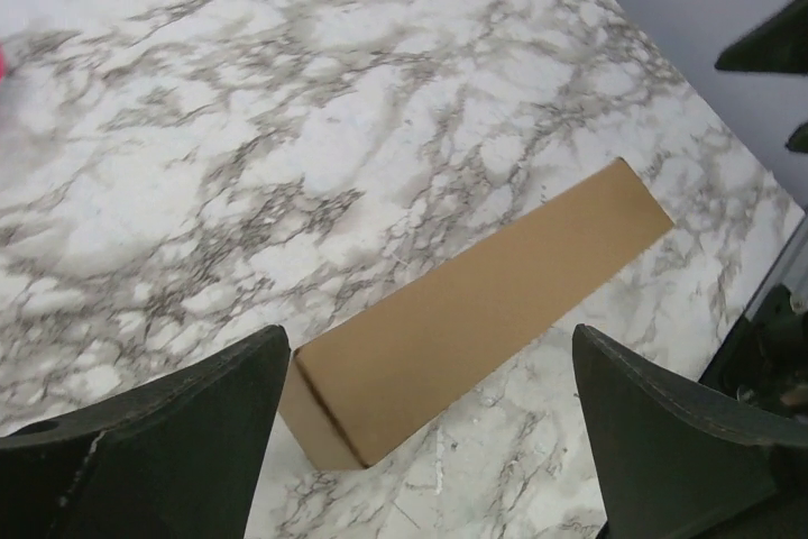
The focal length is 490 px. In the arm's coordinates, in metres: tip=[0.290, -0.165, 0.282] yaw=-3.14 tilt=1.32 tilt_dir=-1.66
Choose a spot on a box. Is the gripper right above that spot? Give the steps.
Box: at (379, 373)
Where the gripper would land: (373, 390)
Error right in the picture ~ 0.003 m
Error up in the picture ~ 0.008 m
Picture right, in the arm's axes = (cos(yaw), sin(yaw)) = (cos(-3.14), sin(-3.14)) = (-1.000, -0.002)
Picture up, in the arm's axes = (-sin(yaw), cos(yaw)) = (0.002, -1.000)
Move = error right * picture right + error up * picture up = 0.003 * (-1.000, -0.002) + 0.008 * (0.002, -1.000) = (-0.003, -0.008) m
Target = tip + move = (0.290, -0.165) + (-0.003, -0.008) = (0.287, -0.173) m
Length of the move = sqrt((-0.003)**2 + (-0.008)**2) = 0.009 m
Lined up (within 0.02 m)? 0.009 < 0.02, so yes
